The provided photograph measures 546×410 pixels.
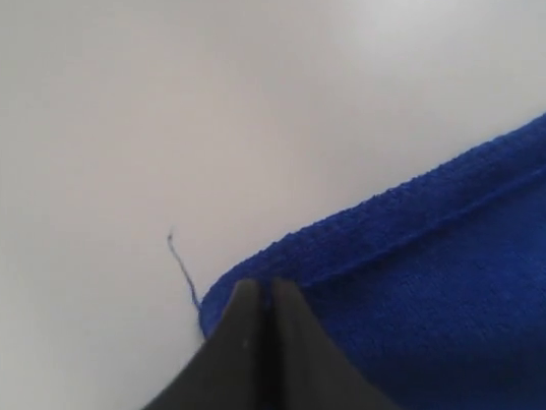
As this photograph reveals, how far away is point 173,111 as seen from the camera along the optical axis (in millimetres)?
180

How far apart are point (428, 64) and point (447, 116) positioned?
0.021 meters

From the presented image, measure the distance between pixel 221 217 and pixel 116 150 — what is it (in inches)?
1.80

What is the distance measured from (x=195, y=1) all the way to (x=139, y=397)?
0.144 metres

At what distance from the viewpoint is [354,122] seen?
0.578ft

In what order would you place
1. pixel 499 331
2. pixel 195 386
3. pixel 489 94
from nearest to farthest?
pixel 195 386, pixel 499 331, pixel 489 94

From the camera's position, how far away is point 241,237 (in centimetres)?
16.5

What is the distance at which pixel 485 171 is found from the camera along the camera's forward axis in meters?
0.155

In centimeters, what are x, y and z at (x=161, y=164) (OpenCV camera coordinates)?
(-3.9, -1.4, 17.4)

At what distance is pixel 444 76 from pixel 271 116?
63 mm

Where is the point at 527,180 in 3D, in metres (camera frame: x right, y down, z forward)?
(0.078, -0.008, 0.157)

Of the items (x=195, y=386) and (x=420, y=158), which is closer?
(x=195, y=386)

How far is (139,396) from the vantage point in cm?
15.2

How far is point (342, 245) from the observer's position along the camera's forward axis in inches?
5.82

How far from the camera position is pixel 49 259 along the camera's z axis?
0.165 meters

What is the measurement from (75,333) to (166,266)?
34 millimetres

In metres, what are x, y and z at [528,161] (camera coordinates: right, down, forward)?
(0.079, -0.014, 0.158)

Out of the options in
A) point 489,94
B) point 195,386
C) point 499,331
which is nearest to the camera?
point 195,386

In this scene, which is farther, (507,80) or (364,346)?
(507,80)

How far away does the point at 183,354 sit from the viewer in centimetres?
15.4

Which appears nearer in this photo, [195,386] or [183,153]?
[195,386]

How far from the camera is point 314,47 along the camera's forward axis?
186 millimetres

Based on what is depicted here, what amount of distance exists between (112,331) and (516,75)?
161 millimetres
